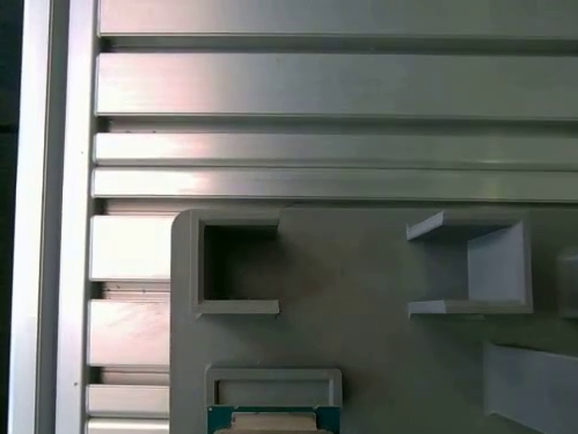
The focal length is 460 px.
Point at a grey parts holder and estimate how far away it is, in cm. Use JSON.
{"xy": [477, 270], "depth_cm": 19.8}
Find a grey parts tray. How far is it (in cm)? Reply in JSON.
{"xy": [342, 268], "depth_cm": 20.9}
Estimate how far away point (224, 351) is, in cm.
20.7
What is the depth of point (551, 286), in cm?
20.7
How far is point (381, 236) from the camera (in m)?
0.210
